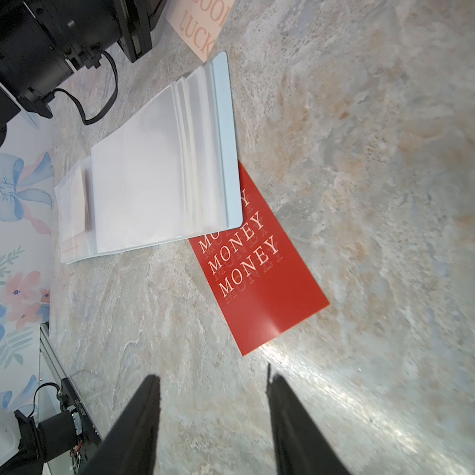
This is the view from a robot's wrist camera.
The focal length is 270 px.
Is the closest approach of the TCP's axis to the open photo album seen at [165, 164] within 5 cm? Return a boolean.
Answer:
false
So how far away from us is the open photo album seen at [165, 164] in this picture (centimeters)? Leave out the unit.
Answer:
29.5
